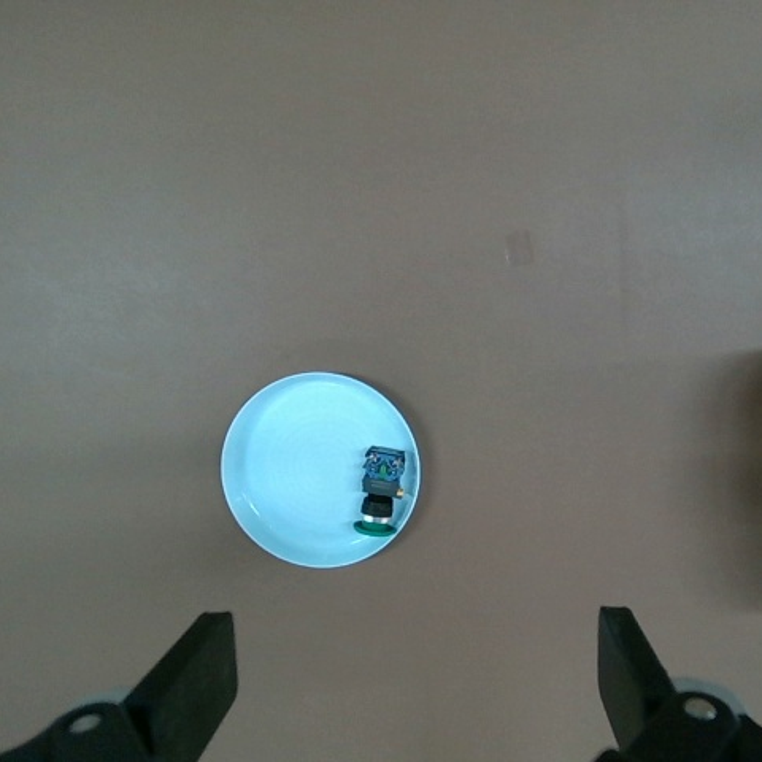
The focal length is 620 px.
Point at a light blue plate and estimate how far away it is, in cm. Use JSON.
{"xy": [300, 437], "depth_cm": 58.0}
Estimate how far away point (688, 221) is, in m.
0.56
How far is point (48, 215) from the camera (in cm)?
56.4
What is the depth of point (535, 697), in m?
0.60
